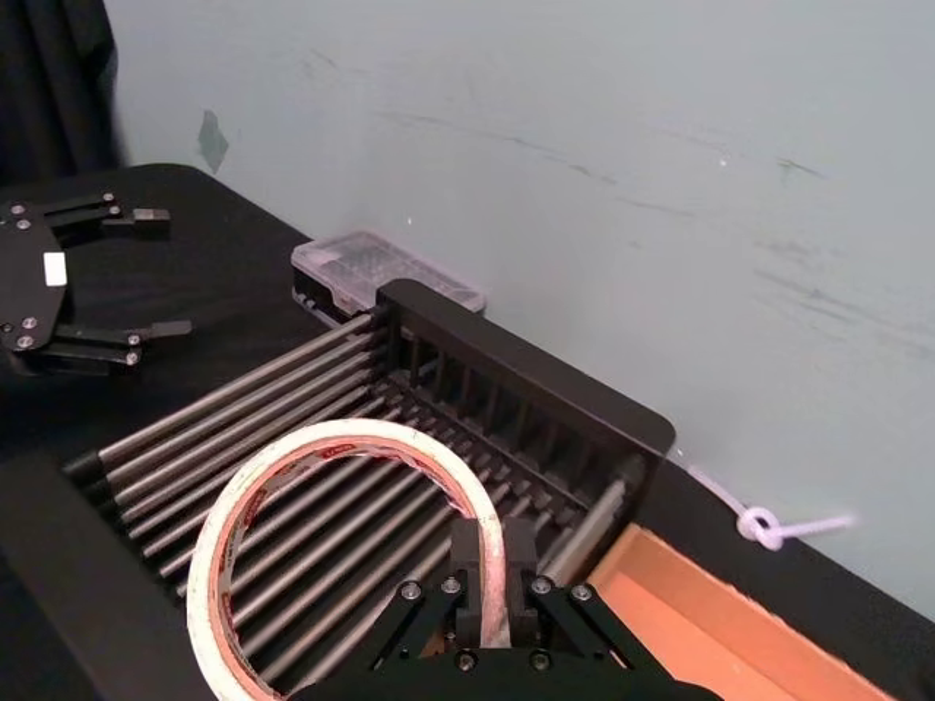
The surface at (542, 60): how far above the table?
9.2 inches.
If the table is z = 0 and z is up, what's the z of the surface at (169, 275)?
0.0 inches.
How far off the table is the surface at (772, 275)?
6.3 inches.
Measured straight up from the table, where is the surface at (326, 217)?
1.3 inches.
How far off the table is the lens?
11.6 inches.
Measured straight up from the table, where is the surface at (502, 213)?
4.8 inches.
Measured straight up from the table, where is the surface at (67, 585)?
3.4 inches.
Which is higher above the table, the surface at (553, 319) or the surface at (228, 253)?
The surface at (553, 319).
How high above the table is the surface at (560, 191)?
6.1 inches.
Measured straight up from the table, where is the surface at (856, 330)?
5.9 inches.
